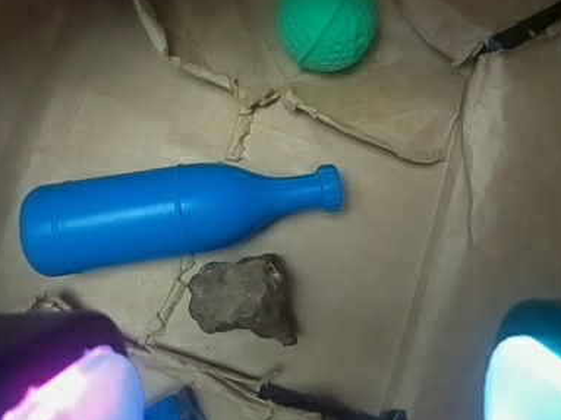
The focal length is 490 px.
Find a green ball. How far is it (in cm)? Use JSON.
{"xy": [325, 21], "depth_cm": 17.5}
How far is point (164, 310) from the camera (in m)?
0.181
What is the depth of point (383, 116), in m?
0.196
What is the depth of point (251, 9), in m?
0.206
